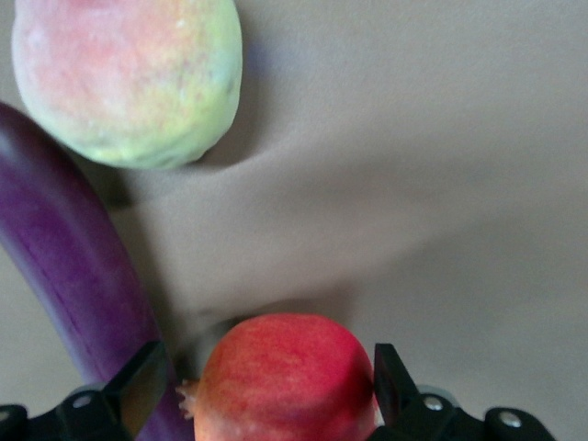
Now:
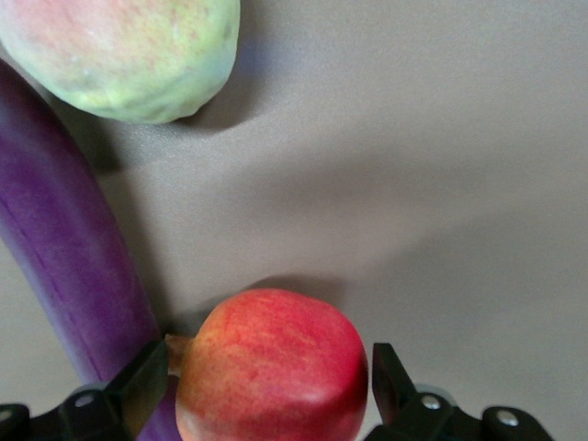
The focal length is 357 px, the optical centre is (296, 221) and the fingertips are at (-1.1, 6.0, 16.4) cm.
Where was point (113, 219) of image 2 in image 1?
[126, 254]
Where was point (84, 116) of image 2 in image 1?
[99, 166]
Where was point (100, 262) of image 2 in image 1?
[114, 296]
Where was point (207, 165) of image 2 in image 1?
[213, 200]
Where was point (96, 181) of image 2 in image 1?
[110, 220]
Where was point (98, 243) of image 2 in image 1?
[112, 278]
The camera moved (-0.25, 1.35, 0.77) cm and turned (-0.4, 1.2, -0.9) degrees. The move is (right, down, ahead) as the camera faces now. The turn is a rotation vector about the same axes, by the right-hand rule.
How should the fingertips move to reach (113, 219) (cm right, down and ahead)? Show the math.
Same point in image 1: (126, 254)
Lens distortion: small
Corrected for the turn = (126, 254) rotated by (0.4, -1.2, 0.9) degrees = (116, 249)
Shift in y = 249 - 219 = 30 px
Pixels from centre = 249 - 221 = 28 px
Depth = (focal length * move down - pixels from centre * move ahead) / shift = (357 * 1.35 - 28 * 0.77) / 30 = (481.95 - 21.56) / 30 = 460.39 / 30 = 15.3 cm
Right of the camera = (x - centre x) * depth / focal length = (113 - 296) * 15.3 / 357 = -7.8 cm
Down from the camera = (y - centre y) * depth / focal length = (219 - 221) * 15.3 / 357 = -0.1 cm
From the fingertips = (right, down, depth) - fingertips = (-7.8, -0.1, 15.3) - (-1.1, 6.0, 16.4) = (-6.7, -6.1, -1.1) cm
Between the fingers? no
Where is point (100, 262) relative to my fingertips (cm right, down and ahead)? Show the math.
Same point in image 1: (114, 296)
Lens distortion: small
Corrected for the turn = (114, 296) rotated by (0.4, -1.2, 0.9) degrees = (104, 291)
Shift in y = 291 - 262 = 29 px
Pixels from centre = 291 - 221 = 70 px
Depth = (focal length * move down - pixels from centre * move ahead) / shift = (357 * 1.35 - 70 * 0.77) / 29 = (481.95 - 53.9) / 29 = 428.05 / 29 = 14.8 cm
Right of the camera = (x - centre x) * depth / focal length = (100 - 296) * 14.8 / 357 = -8.1 cm
Down from the camera = (y - centre y) * depth / focal length = (262 - 221) * 14.8 / 357 = 1.7 cm
From the fingertips = (right, down, depth) - fingertips = (-8.1, 1.7, 14.8) - (-1.1, 6.0, 16.4) = (-7.0, -4.3, -1.6) cm
Between the fingers? no
